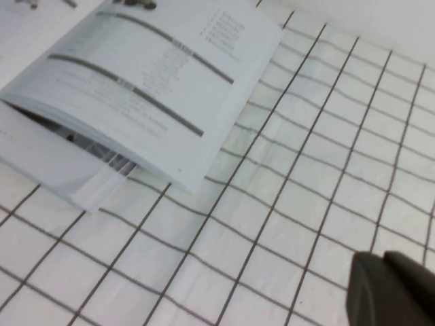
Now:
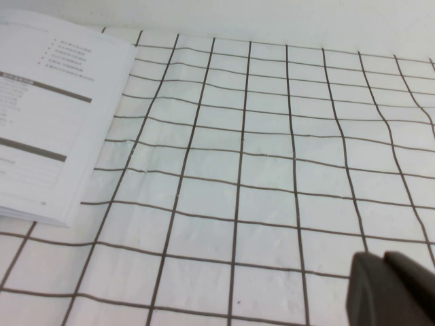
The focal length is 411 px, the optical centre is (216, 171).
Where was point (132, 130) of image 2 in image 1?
[258, 120]
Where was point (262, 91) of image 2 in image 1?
[384, 111]
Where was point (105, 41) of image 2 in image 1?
[257, 19]
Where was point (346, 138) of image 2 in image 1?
out of view
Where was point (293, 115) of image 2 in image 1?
[403, 146]
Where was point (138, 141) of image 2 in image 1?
[261, 133]
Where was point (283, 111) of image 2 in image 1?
[396, 138]
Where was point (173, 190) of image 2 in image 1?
[276, 189]
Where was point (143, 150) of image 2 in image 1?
[262, 143]
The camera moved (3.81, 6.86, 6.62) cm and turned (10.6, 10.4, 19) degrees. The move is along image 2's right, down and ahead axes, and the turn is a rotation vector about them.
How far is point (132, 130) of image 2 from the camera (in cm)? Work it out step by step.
Same point in image 1: (258, 120)
Lens distortion: small
With the camera's turn undone = (258, 120) rotated by (-10.6, -10.4, -19) degrees = (178, 197)
Shift in y = 197 − 130 = 67 px
Pixels from centre = 197 − 171 = 26 px
Depth = (focal length × move down − pixels from centre × move ahead) ÷ shift = (411 × 6.86 − 26 × 6.62) ÷ 67 = (2819.46 − 172.12) ÷ 67 = 2647.34 ÷ 67 = 39.5 cm
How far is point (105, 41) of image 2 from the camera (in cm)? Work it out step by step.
Same point in image 1: (257, 19)
Lens distortion: small
With the camera's turn undone = (257, 19) rotated by (-10.6, -10.4, -19) degrees = (146, 106)
Shift in y = 106 − 41 = 65 px
Pixels from centre = 106 − 171 = -65 px
Depth = (focal length × move down − pixels from centre × move ahead) ÷ shift = (411 × 6.86 − (-65) × 6.62) ÷ 65 = (2819.46 − (-430.3)) ÷ 65 = 3249.76 ÷ 65 = 50.0 cm
